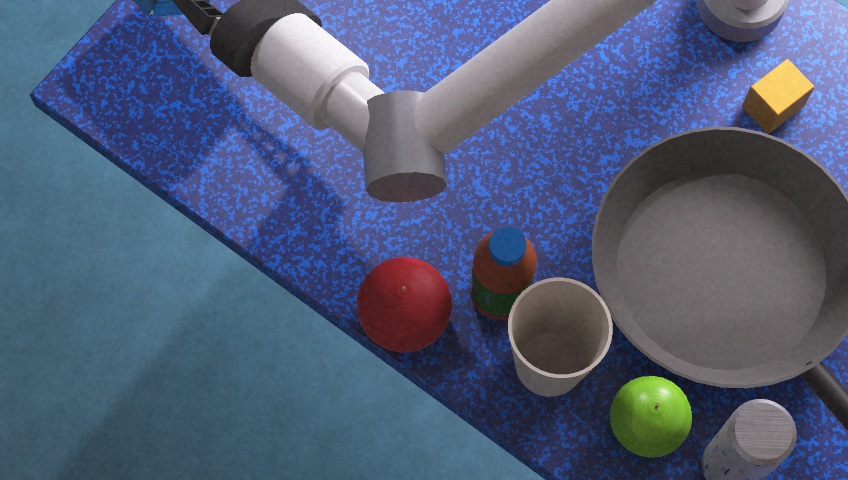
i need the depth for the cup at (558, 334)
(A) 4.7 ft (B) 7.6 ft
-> (A) 4.7 ft
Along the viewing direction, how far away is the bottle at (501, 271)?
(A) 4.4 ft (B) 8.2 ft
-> (A) 4.4 ft
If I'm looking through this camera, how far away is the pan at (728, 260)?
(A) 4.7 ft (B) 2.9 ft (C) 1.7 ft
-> (A) 4.7 ft
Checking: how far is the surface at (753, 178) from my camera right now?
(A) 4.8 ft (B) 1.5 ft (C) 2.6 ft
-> (A) 4.8 ft
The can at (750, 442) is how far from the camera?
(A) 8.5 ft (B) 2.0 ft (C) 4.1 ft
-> (C) 4.1 ft
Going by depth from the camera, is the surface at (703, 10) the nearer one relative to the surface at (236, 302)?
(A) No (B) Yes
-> (B) Yes
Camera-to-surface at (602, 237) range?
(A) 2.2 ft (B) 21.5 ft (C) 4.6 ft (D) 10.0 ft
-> (C) 4.6 ft
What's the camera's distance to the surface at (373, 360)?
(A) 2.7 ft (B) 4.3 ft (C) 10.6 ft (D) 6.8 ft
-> (D) 6.8 ft
